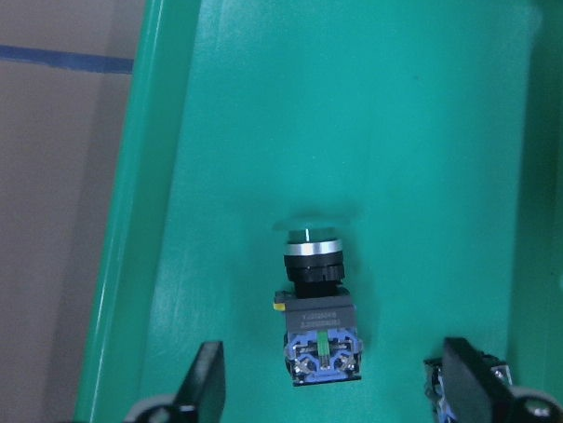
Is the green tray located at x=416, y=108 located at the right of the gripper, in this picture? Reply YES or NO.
YES
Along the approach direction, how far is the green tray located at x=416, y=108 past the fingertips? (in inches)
About 3.7 inches.
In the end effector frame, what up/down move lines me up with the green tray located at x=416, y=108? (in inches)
3.9 inches up.
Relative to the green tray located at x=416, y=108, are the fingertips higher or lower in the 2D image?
Lower.
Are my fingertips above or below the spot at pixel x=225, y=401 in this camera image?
Above.
